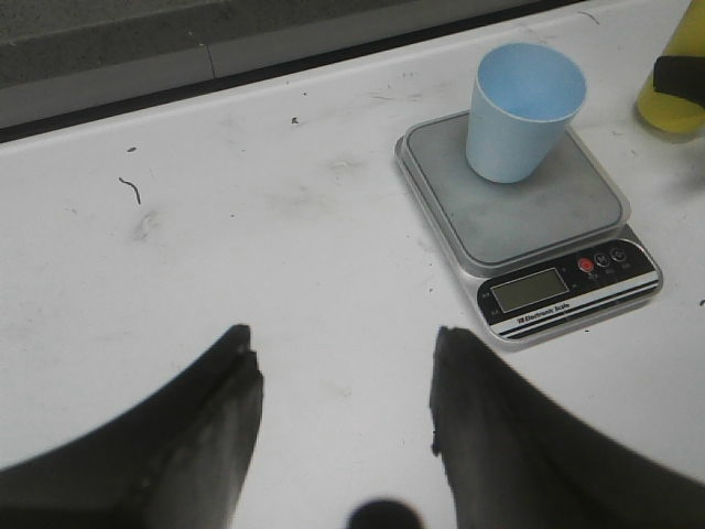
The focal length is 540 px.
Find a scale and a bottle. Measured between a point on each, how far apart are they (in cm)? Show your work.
Scale: pixel (546, 258), depth: about 40.7 cm
Bottle: pixel (669, 112), depth: about 48.4 cm
Difference in the image plane: about 18.5 cm
Depth difference = 48.4 - 40.7 = 7.7 cm
Straight-line distance = sqrt(difference in the image plane^2 + depth difference^2) = sqrt(18.5^2 + 7.7^2) = 20.0 cm
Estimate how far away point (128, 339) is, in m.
0.39
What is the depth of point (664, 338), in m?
0.40
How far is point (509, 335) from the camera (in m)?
0.38
